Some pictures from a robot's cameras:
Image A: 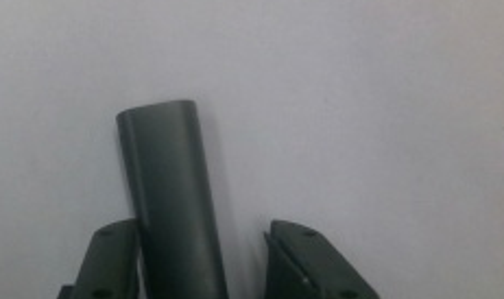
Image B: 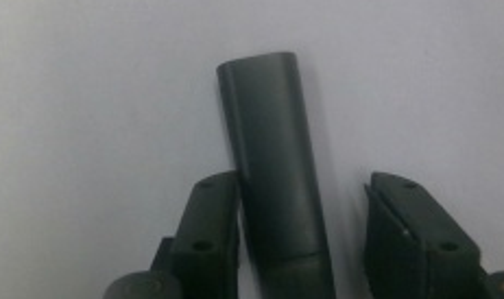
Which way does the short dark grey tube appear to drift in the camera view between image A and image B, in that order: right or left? right
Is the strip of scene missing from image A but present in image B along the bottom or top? bottom
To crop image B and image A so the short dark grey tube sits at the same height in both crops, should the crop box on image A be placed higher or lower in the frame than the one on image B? lower
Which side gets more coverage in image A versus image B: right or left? right
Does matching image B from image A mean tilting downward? yes
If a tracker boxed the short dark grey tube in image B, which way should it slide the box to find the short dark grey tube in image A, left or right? left
